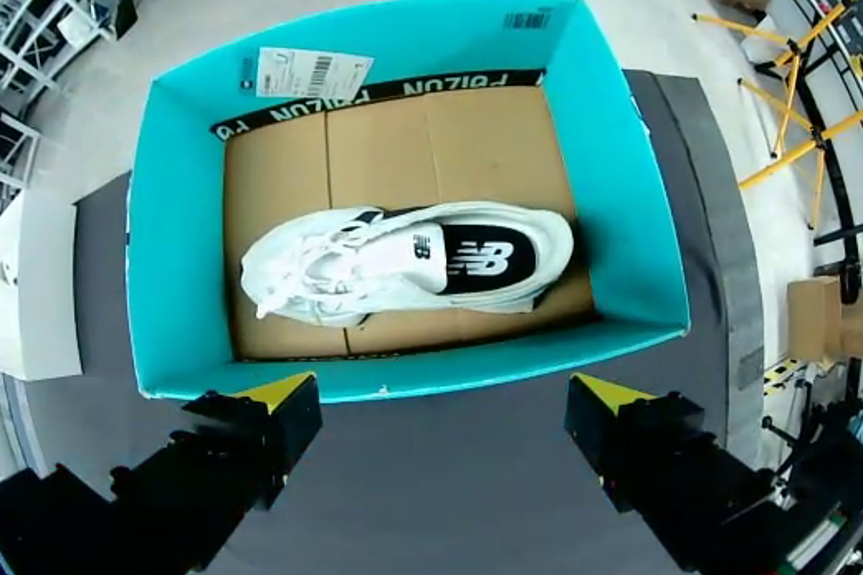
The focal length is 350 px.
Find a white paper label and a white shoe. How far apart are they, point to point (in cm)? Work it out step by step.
White paper label: at (305, 71), depth ≈ 28.0 cm
White shoe: at (394, 263), depth ≈ 25.0 cm
Difference across the image ≈ 20.5 cm
Depth difference = 28.0 − 25.0 = 3.0 cm
Distance = √(difference across the image² + depth difference²) = √(20.5² + 3.0²) = 20.7 cm
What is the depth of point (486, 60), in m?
0.312
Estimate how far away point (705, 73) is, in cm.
128.1
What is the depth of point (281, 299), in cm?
23.9
